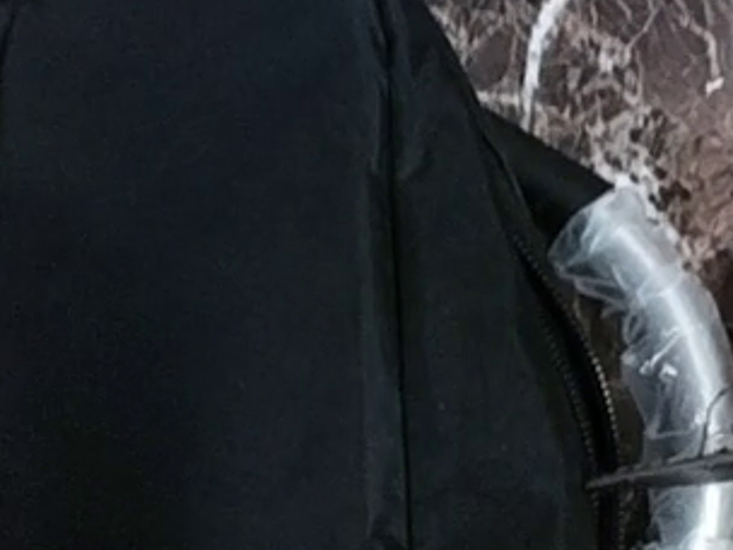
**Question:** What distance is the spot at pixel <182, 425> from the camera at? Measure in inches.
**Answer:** 5.8 inches, roughly.

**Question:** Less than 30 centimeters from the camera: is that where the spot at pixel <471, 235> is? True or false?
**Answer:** True.

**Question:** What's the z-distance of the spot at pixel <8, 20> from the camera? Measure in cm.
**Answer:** The depth is 19.4 centimeters.

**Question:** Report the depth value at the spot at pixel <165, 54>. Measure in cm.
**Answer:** Looks like 17.7 centimeters.

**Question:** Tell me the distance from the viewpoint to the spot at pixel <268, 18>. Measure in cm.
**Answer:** The spot at pixel <268, 18> sits about 17.3 centimeters away.

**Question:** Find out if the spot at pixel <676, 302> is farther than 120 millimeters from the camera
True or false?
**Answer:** True.

